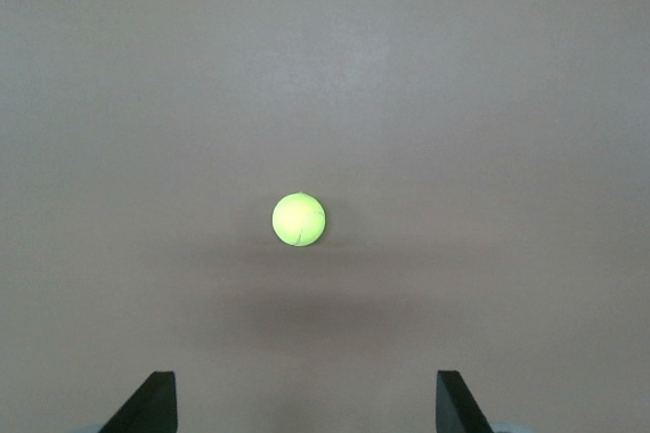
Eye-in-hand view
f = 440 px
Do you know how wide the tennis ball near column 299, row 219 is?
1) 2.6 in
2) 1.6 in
1

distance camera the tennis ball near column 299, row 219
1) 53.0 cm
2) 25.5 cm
1

